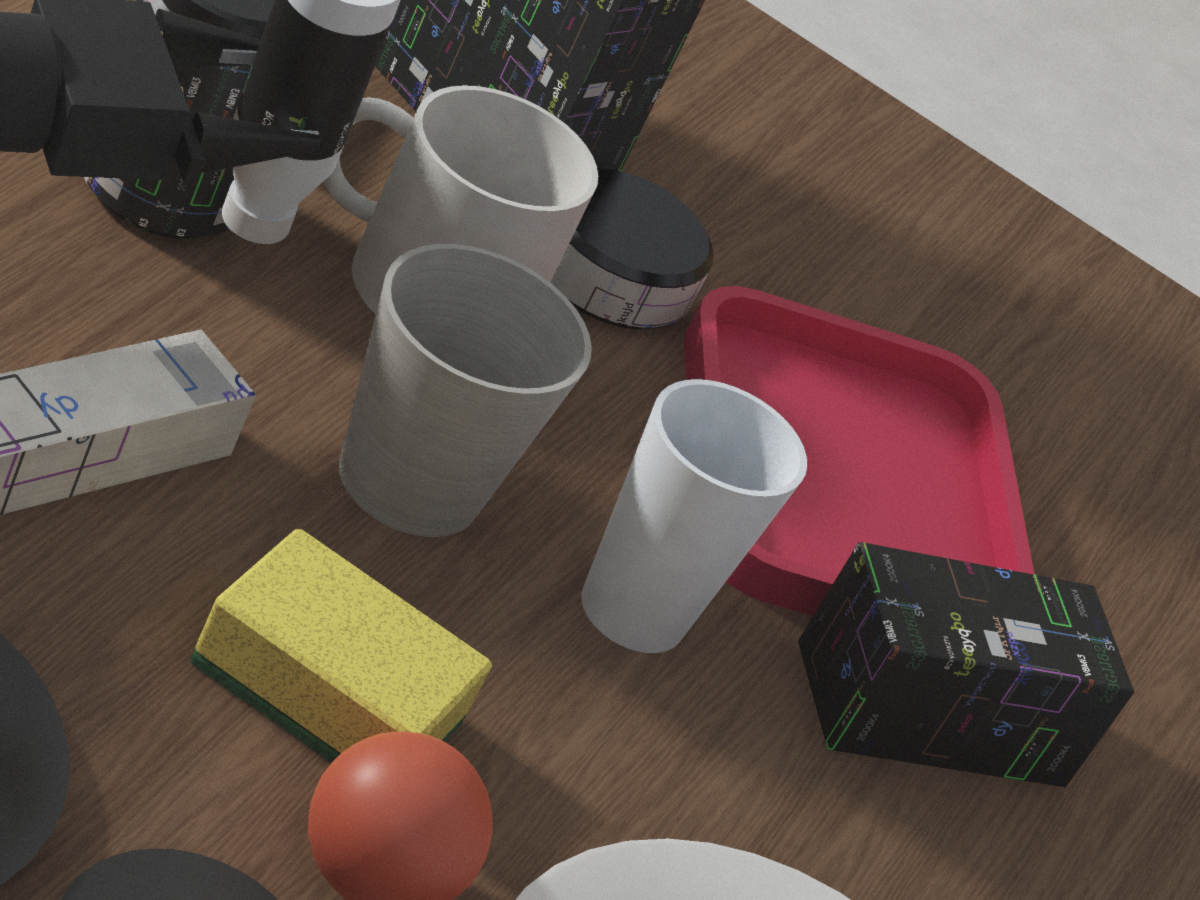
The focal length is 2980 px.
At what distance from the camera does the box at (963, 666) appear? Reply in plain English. 1.23m, roughly.
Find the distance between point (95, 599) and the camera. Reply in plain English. 1.15m, roughly.
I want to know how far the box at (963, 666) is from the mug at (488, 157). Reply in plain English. Estimated: 0.34m.
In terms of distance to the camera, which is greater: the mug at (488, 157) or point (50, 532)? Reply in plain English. The mug at (488, 157) is further away.
